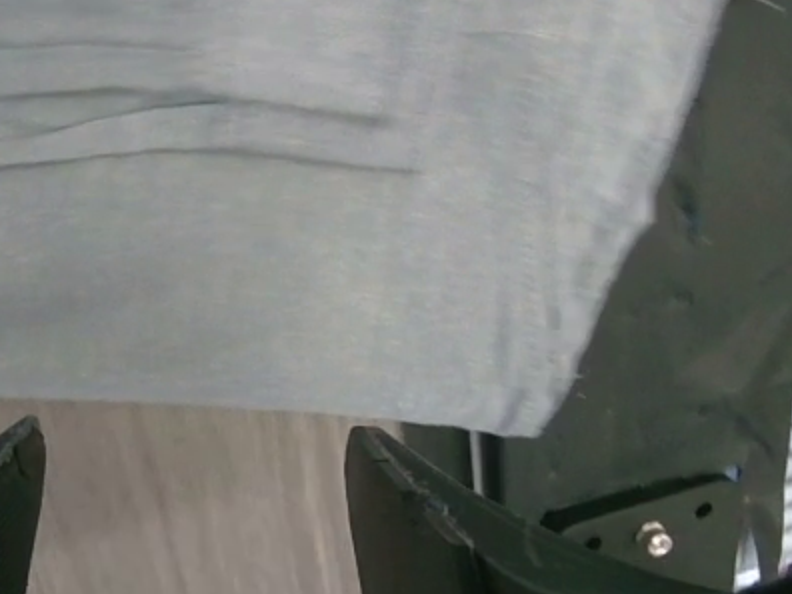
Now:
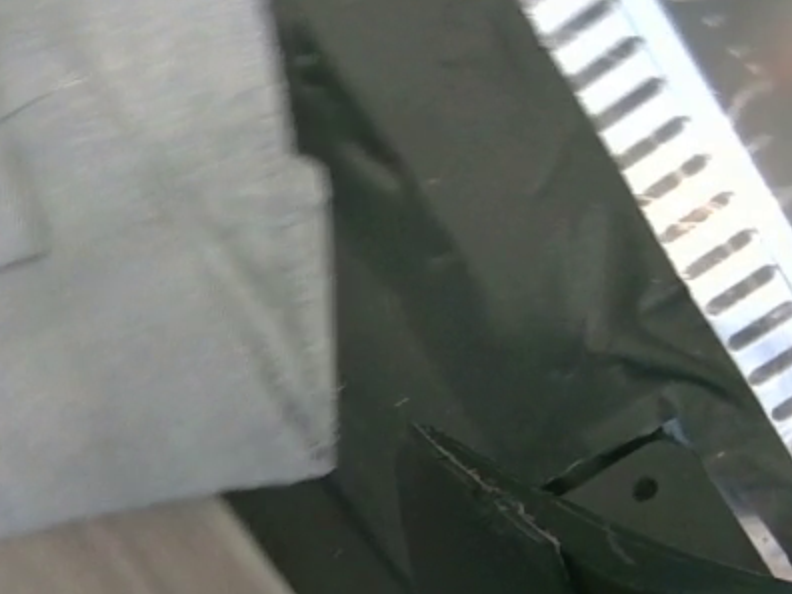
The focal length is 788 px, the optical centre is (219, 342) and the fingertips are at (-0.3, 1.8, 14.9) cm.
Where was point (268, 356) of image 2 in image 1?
[553, 331]
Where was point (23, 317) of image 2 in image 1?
[364, 217]
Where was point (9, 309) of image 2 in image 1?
[356, 204]
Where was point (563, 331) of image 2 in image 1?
[720, 388]
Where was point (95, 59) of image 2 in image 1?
[564, 21]
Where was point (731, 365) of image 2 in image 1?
[787, 440]
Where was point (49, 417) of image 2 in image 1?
[341, 317]
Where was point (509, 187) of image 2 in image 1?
[748, 264]
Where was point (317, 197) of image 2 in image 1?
[642, 218]
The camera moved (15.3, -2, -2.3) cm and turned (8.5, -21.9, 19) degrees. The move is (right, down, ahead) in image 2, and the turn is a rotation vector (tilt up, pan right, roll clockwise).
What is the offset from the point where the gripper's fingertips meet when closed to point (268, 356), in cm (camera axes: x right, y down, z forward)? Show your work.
In image 1: (553, 331)
Lens distortion: small
Without the rotation = (553, 331) rotated by (-8.5, 21.9, -19) degrees = (986, 262)
Disparity in x = 986 - 268 = 718 px
Pixels from centre = 986 - 219 = 767 px
Depth = (focal length * move right - pixels from centre * move ahead) / disparity = (788 * 15.3 - 767 * (-2.3)) / 718 = (12056.4 - (-1764.1)) / 718 = 13820.5 / 718 = 19.2 cm
Right of the camera = (x - centre x) * depth / focal length = (268 - 219) * 19.2 / 788 = 1.2 cm
Down from the camera = (y - centre y) * depth / focal length = (356 - 342) * 19.2 / 788 = 0.3 cm
Offset = (right, down, depth) - fingertips = (1.2, 0.3, 19.2) - (-0.3, 1.8, 14.9) = (1.5, -1.5, 4.3) cm
Is that point where the fingertips would close? no
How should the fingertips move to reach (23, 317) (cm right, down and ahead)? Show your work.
In image 1: (364, 217)
Lens distortion: small
Without the rotation = (364, 217) rotated by (-8.5, 21.9, -19) degrees = (666, 225)
Disparity in x = 666 - 23 = 643 px
Pixels from centre = 666 - 219 = 447 px
Depth = (focal length * move right - pixels from centre * move ahead) / disparity = (788 * 15.3 - 447 * (-2.3)) / 643 = (12056.4 - (-1028.1)) / 643 = 13084.5 / 643 = 20.3 cm
Right of the camera = (x - centre x) * depth / focal length = (23 - 219) * 20.3 / 788 = -5.0 cm
Down from the camera = (y - centre y) * depth / focal length = (317 - 342) * 20.3 / 788 = -0.6 cm
Offset = (right, down, depth) - fingertips = (-5.0, -0.6, 20.3) - (-0.3, 1.8, 14.9) = (-4.7, -2.4, 5.4) cm
Is that point where the fingertips would close? no
